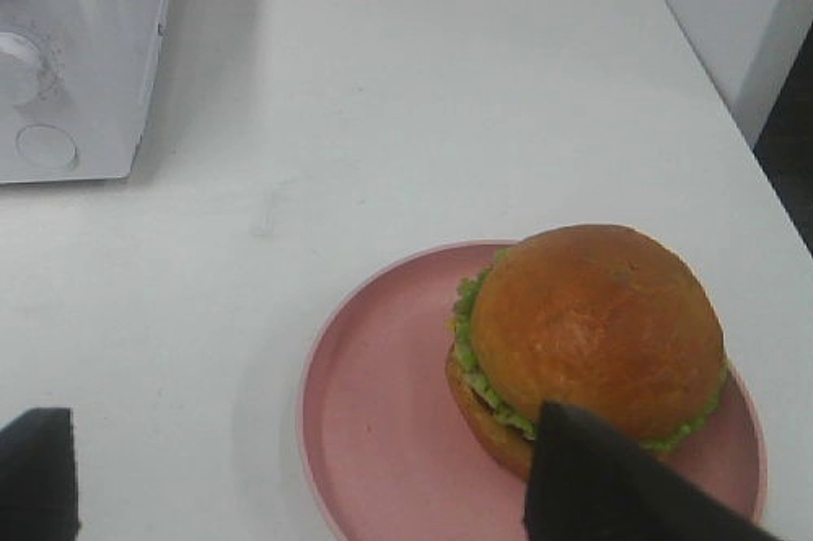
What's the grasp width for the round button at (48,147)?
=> Probably around 3.6 cm.
